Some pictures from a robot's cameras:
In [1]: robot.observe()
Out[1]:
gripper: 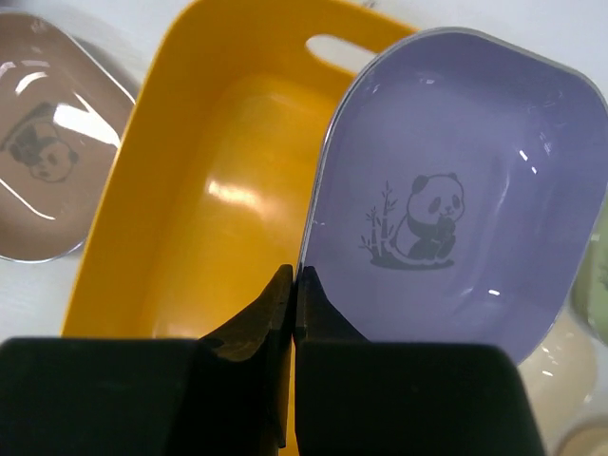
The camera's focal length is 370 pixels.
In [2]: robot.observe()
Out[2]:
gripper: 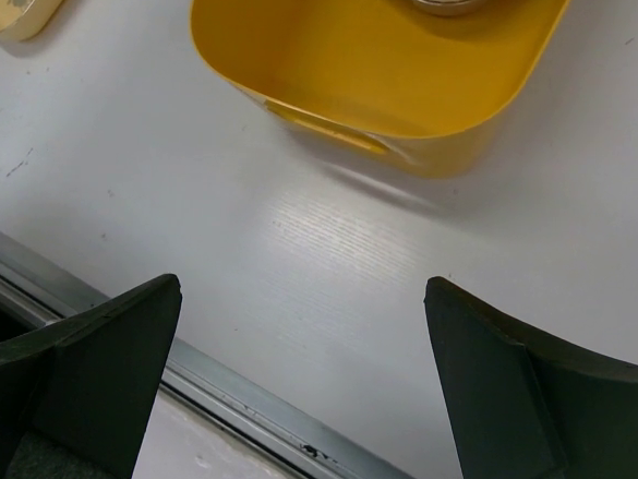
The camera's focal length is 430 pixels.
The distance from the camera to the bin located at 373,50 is 0.348 m.
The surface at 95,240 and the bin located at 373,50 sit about 0.299 m from each other.
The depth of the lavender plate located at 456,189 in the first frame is 0.182 m.
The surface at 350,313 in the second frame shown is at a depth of 0.319 m.
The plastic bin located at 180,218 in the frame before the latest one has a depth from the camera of 0.276 m.
